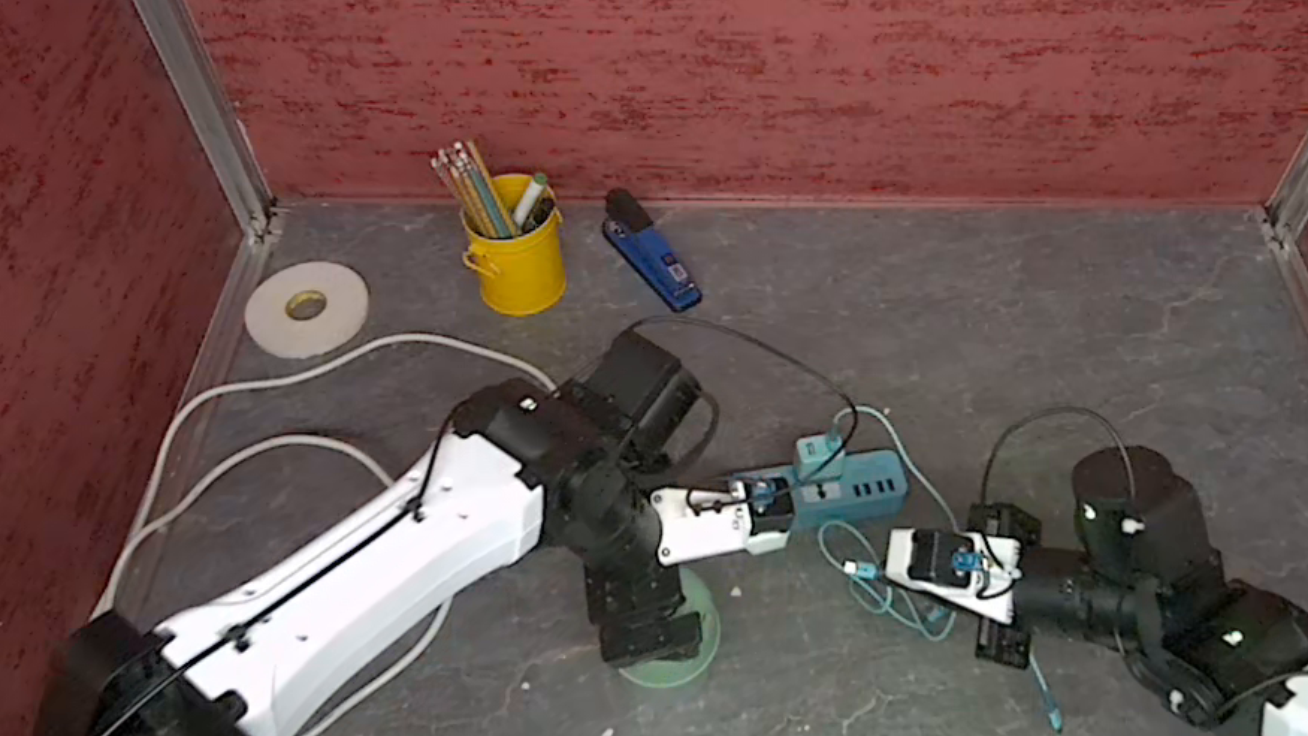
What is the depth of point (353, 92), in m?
1.149
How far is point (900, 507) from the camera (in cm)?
98.4
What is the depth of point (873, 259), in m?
1.191
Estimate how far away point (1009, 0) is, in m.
1.047
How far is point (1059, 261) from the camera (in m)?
1.184
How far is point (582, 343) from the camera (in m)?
1.109
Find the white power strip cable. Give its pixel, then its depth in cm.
(145, 534), 99.5 cm
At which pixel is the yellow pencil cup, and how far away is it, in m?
(520, 271), 1.077 m
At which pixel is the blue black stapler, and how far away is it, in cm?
(625, 223), 117.6 cm
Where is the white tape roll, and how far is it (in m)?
(296, 308), 1.131 m
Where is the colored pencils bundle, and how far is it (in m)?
(459, 163), 1.023 m
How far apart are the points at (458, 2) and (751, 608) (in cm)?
63.8
